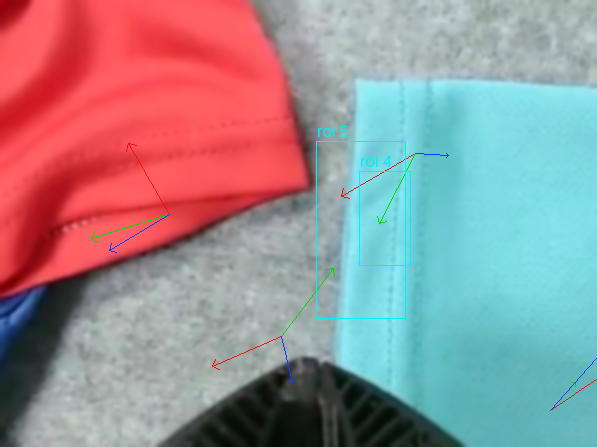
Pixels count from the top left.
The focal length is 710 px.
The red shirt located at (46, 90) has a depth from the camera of 17.5 centimeters.
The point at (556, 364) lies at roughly 16.5 centimeters from the camera.
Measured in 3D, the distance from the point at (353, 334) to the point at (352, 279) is 1.4 centimeters.
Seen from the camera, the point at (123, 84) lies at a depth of 17.6 centimeters.
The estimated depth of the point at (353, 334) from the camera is 17.5 centimeters.
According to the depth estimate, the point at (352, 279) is 17.8 centimeters from the camera.
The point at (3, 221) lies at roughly 17.0 centimeters from the camera.
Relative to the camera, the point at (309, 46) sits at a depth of 19.4 centimeters.
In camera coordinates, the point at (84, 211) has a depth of 17.4 centimeters.
